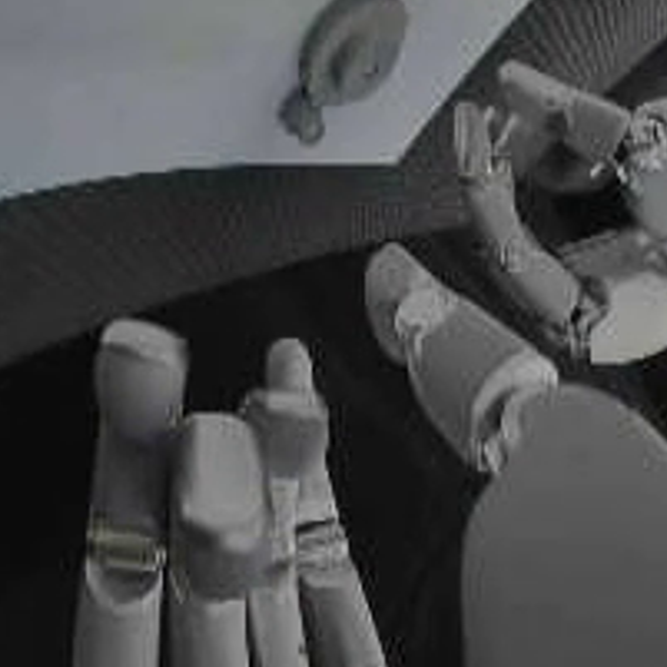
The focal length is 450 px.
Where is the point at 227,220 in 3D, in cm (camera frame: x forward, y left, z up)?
(29.1, 6.9, 6.0)

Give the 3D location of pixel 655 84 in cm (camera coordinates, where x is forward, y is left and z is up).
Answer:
(121.0, -104.2, 73.0)

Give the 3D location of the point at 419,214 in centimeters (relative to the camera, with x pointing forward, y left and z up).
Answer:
(57.1, -10.9, 12.5)

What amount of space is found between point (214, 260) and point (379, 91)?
5.74 inches

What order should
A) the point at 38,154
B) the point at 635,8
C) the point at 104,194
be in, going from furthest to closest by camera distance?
the point at 635,8, the point at 104,194, the point at 38,154

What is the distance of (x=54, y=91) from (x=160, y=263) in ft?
0.458

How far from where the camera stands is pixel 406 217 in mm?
540

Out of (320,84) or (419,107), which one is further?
(419,107)

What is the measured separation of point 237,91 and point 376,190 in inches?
9.15

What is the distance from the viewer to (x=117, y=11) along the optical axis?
13.2 centimetres

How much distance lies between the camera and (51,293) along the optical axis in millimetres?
213

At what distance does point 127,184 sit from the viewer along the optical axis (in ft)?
0.663

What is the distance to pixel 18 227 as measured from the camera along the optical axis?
0.168 meters

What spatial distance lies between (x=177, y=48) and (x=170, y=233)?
0.357 ft

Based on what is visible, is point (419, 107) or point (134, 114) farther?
point (419, 107)

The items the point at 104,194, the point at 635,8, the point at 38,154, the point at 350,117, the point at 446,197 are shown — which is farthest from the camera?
the point at 446,197

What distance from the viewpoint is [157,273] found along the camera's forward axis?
277 mm

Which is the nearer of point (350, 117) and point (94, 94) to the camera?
point (94, 94)

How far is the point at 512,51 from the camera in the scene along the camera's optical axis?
345 mm

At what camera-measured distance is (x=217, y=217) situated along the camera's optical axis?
0.914ft

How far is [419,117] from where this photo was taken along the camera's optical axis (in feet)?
1.146

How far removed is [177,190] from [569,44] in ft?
1.319

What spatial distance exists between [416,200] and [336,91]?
0.311 meters
